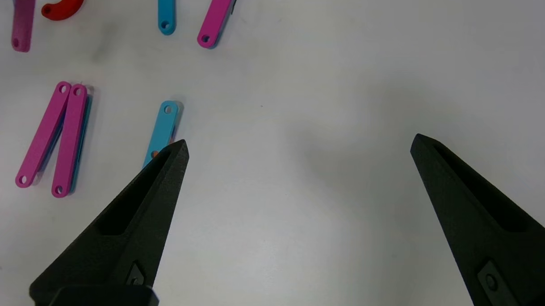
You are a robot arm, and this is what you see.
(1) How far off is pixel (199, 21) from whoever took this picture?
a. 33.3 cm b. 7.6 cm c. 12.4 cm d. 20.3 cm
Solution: a.
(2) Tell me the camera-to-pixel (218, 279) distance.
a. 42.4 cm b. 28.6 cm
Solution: b.
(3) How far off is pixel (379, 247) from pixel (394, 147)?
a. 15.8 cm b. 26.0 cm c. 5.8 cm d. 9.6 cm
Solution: d.
